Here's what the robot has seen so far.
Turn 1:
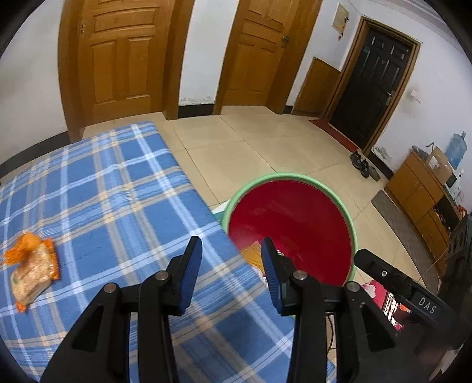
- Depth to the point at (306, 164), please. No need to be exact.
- 5 ft
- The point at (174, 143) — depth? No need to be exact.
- 4 ft
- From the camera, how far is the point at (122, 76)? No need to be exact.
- 3 ft
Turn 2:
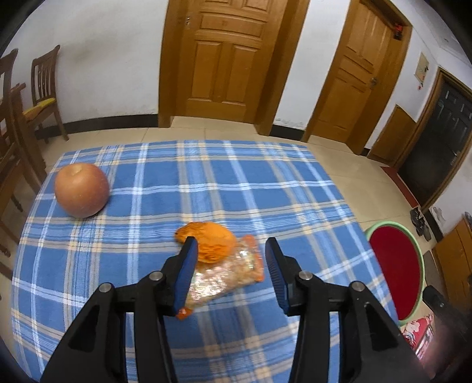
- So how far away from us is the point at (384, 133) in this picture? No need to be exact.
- 5 ft
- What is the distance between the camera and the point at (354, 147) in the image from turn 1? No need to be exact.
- 7 ft
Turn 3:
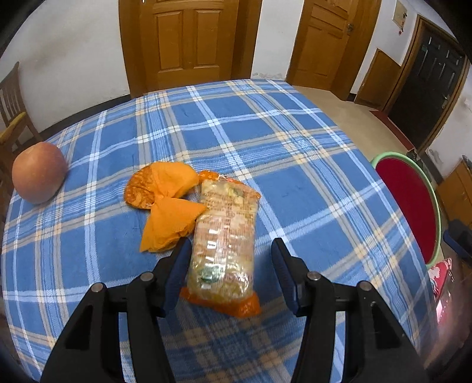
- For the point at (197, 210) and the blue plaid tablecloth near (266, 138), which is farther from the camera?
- the blue plaid tablecloth near (266, 138)
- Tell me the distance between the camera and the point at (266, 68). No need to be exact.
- 4 ft
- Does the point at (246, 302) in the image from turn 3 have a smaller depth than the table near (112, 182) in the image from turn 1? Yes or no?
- yes
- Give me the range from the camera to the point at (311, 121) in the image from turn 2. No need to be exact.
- 5 ft
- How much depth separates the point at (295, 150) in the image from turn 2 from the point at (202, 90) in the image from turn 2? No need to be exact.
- 3 ft
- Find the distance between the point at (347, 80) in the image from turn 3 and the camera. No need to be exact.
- 5 ft
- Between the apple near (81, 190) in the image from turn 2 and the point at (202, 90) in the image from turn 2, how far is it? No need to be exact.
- 5 ft
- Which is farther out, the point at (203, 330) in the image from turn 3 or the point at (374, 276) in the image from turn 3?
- the point at (374, 276) in the image from turn 3
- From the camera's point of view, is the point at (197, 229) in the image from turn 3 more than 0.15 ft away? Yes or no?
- yes
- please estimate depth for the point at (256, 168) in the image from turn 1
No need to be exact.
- 4 ft
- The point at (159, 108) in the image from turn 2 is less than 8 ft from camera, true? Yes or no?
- yes
